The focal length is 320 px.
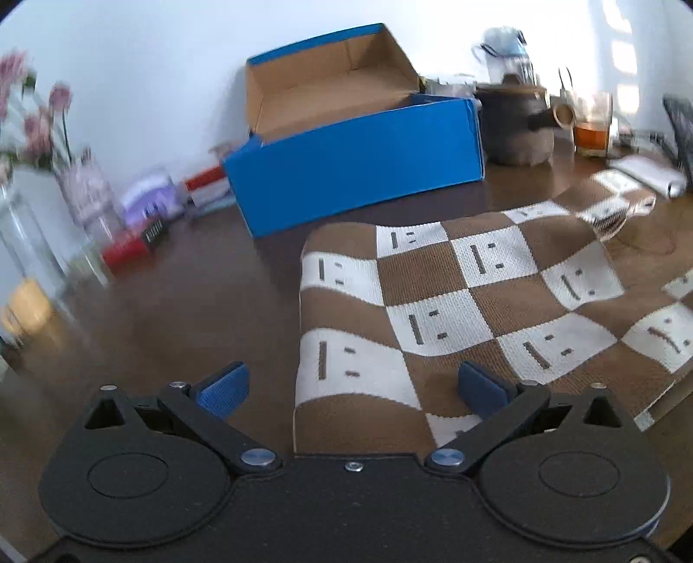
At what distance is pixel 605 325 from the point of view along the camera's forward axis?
15.7 centimetres

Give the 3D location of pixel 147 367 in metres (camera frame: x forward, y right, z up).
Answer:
(0.239, -0.183, -0.073)

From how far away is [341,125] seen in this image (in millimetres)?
311

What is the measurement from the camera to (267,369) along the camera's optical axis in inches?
8.25

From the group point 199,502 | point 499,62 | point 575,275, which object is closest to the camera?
point 199,502

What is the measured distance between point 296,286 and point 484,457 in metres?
0.237

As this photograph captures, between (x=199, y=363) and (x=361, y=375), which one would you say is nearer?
(x=361, y=375)

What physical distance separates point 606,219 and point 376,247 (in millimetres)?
204

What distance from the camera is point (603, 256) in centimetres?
18.7

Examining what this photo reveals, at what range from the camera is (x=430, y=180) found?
0.358m

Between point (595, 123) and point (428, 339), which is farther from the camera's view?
point (595, 123)

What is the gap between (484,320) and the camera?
7.44 inches

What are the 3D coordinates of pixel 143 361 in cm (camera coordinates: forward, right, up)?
(24.8, -19.3, -7.0)

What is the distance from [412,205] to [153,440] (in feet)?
1.127

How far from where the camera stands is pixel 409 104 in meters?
0.483

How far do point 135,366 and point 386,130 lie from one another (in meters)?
0.346

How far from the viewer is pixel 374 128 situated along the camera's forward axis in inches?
12.47

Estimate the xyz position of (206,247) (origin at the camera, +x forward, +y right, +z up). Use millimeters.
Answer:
(413, -202, 52)

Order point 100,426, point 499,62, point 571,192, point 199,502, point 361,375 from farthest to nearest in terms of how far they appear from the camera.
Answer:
point 499,62
point 571,192
point 361,375
point 100,426
point 199,502

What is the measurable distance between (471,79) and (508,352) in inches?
24.67

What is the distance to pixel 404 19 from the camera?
52.4cm

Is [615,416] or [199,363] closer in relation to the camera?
[615,416]

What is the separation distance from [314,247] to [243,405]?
4.96 inches
